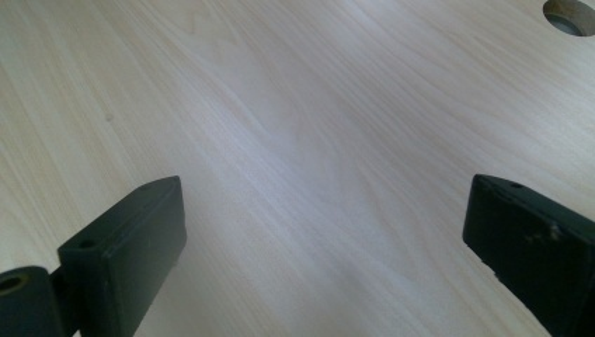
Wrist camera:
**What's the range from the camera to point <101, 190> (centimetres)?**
The camera is 18.5 centimetres from point <101, 190>.

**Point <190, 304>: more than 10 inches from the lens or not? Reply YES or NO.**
NO.

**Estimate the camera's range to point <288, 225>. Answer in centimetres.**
Approximately 17.9 centimetres.

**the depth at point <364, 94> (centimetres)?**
That's 22.1 centimetres.

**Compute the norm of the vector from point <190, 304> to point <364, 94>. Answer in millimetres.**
Best guess: 174 millimetres.

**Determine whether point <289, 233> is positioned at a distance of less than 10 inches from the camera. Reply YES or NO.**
YES.

